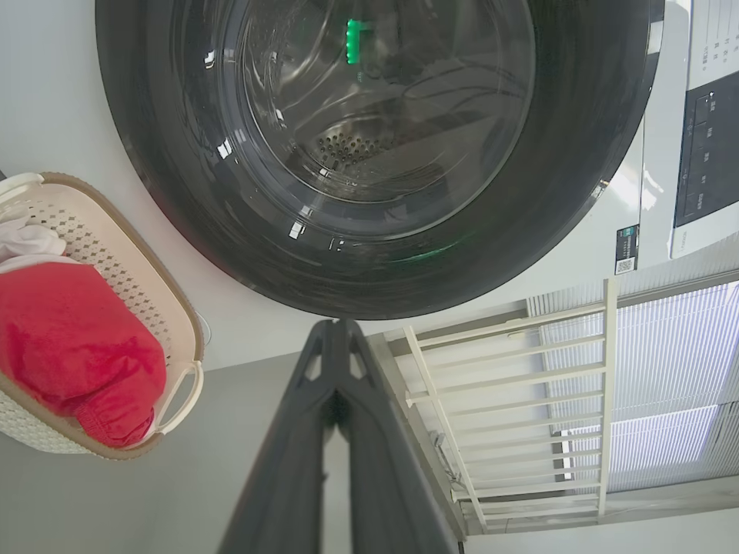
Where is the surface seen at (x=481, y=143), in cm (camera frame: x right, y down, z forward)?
(12.1, -14.4, 42.4)

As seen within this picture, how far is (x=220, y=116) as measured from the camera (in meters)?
0.401

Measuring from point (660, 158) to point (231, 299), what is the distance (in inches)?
21.67

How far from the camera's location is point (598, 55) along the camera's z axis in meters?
0.338

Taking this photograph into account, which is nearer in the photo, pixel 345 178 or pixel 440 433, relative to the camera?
pixel 345 178

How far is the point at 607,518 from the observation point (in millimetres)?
2768

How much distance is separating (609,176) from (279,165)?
350 mm

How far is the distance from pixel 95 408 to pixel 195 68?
0.374 meters

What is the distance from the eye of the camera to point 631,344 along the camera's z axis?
1.948 metres

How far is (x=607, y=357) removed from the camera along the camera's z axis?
193.8 cm

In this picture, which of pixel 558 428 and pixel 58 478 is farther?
pixel 558 428

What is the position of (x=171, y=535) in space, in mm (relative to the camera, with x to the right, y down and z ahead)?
(-313, 411, 539)

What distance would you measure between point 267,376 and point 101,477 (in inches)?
19.80

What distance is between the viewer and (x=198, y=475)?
2.076 ft

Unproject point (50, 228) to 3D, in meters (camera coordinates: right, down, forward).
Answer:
(-0.409, -0.064, 0.441)

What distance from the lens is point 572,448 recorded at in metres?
2.403

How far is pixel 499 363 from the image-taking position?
6.712 ft

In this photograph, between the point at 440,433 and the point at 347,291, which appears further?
the point at 440,433

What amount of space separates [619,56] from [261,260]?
39.7cm

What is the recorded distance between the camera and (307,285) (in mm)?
467

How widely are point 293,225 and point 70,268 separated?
269 mm
